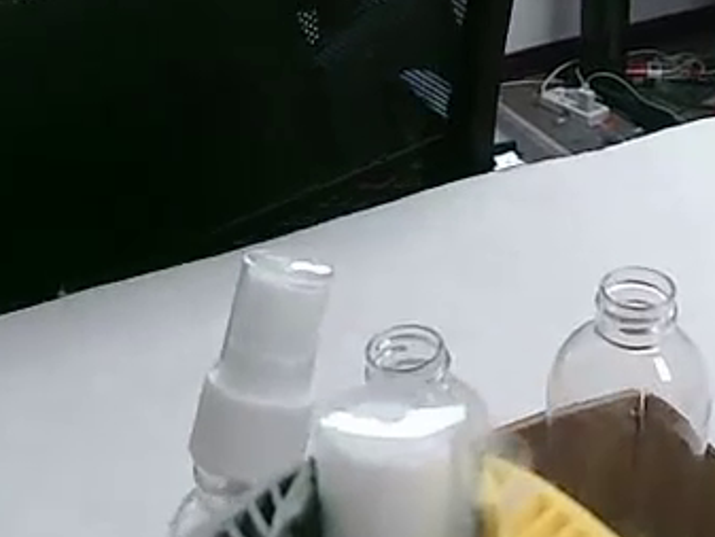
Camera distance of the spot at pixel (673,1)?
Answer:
Close to 2236 millimetres.
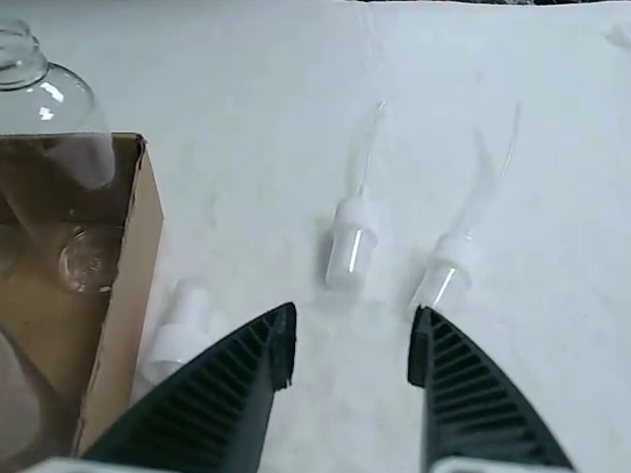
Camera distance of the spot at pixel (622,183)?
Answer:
Close to 291 millimetres.
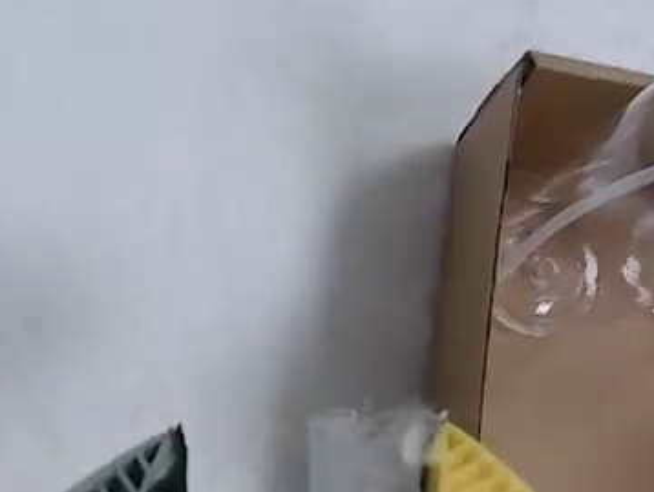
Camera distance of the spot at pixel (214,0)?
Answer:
Close to 246 millimetres.
